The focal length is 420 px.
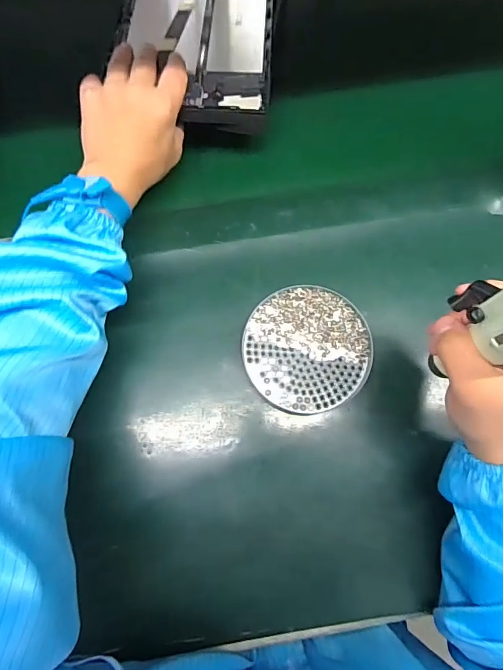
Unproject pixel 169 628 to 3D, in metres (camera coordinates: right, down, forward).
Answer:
(-0.065, 0.231, 0.333)

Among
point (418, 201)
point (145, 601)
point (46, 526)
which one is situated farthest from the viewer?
point (418, 201)

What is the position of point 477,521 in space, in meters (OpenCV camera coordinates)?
(0.162, 0.134, 0.304)

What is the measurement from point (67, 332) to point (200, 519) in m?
0.193

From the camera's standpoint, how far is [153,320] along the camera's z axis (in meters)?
0.395

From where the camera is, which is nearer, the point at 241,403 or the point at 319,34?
the point at 241,403

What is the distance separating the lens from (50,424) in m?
0.282

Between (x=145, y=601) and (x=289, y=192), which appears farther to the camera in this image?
(x=289, y=192)

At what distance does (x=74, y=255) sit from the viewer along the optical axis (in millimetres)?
285

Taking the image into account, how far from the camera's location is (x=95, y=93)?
34.5cm

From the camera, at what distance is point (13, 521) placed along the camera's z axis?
213 mm

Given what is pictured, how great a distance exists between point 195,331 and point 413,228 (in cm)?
23.5

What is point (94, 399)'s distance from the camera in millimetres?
369

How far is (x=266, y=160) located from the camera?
425 millimetres

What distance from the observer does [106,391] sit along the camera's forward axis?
0.374 meters

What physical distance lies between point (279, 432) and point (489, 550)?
0.176m

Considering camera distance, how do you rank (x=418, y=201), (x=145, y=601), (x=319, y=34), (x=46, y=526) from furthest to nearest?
(x=319, y=34) → (x=418, y=201) → (x=145, y=601) → (x=46, y=526)

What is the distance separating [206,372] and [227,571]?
169 millimetres

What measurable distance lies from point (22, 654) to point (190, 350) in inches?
9.83

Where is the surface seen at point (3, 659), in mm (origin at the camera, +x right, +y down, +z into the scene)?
(-103, 135, 176)

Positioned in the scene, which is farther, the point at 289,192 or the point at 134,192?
the point at 289,192

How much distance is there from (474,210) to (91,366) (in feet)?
1.281

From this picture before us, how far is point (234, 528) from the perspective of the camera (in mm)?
364
